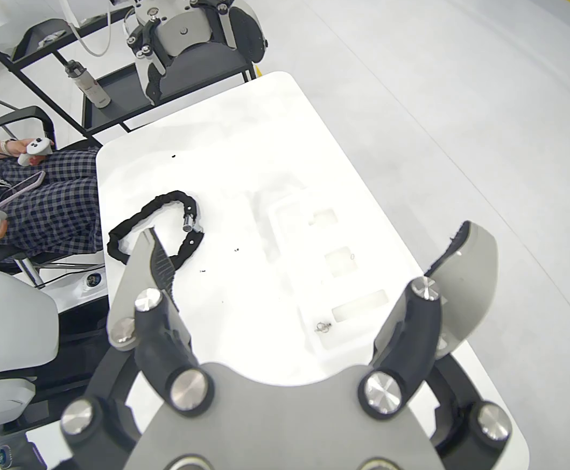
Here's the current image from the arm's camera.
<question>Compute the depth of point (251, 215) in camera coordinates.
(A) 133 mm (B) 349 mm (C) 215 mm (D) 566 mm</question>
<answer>D</answer>
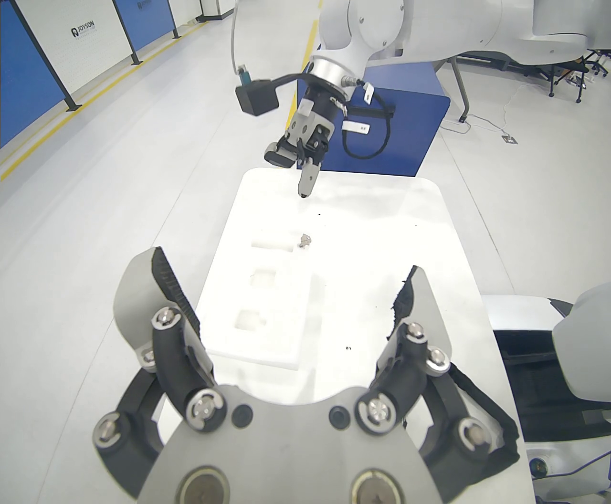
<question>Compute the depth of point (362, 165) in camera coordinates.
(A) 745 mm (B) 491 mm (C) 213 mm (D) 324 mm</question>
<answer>A</answer>
